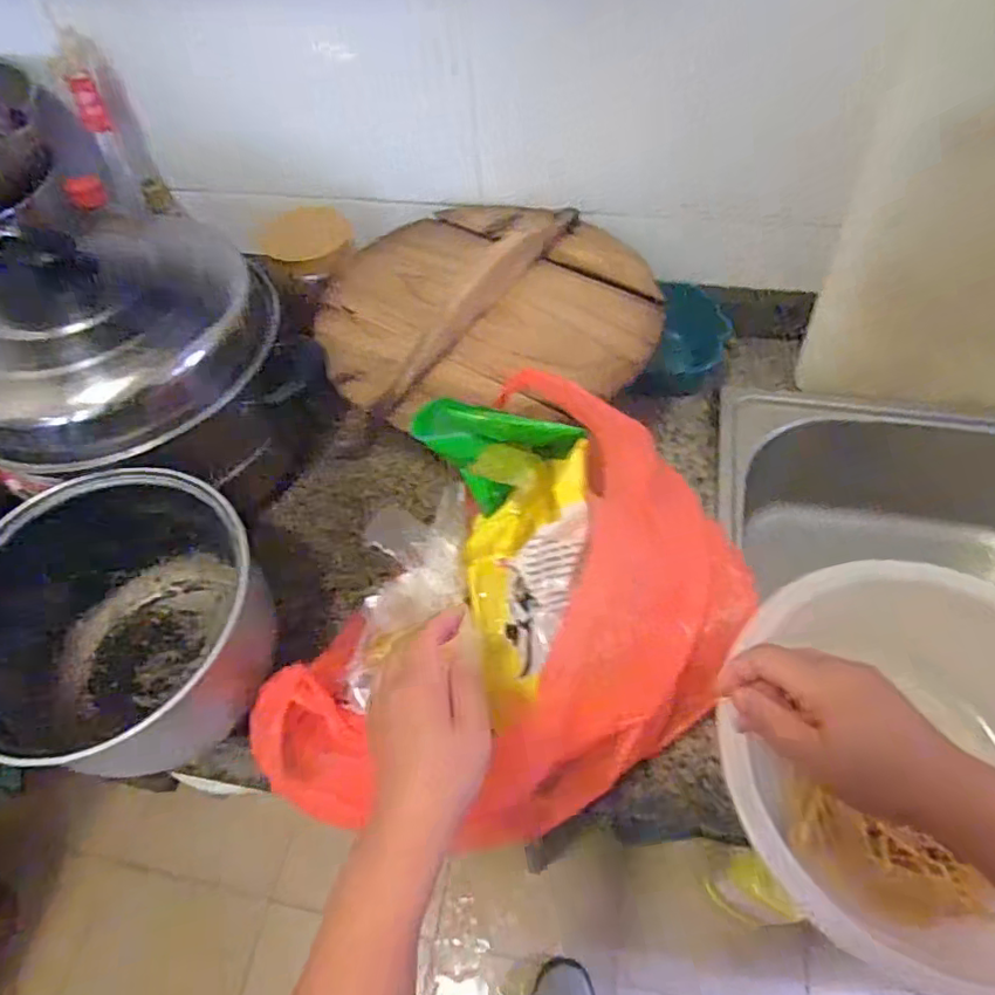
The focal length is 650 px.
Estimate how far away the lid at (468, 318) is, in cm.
65.6
